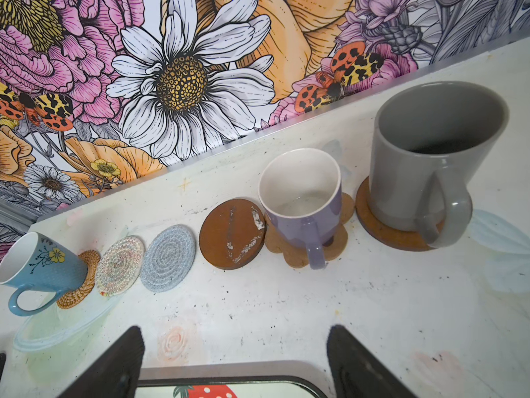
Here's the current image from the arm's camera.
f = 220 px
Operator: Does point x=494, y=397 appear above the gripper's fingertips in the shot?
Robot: No
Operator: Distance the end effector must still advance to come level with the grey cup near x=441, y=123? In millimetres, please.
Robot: 155 mm
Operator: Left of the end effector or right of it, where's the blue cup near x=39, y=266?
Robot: Left
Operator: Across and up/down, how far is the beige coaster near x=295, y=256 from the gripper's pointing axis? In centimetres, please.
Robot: 8.2 cm right and 9.3 cm down
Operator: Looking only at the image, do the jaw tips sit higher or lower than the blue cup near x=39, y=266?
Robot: Lower
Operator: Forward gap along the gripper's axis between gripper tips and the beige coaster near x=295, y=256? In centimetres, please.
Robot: 17.2 cm
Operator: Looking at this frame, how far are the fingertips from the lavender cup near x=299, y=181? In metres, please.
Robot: 0.229 m
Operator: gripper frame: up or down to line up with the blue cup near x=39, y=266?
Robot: Down
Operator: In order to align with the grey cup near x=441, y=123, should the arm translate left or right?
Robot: Right
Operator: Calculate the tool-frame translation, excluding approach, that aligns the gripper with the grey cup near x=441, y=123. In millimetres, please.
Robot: 194 mm right and 62 mm up
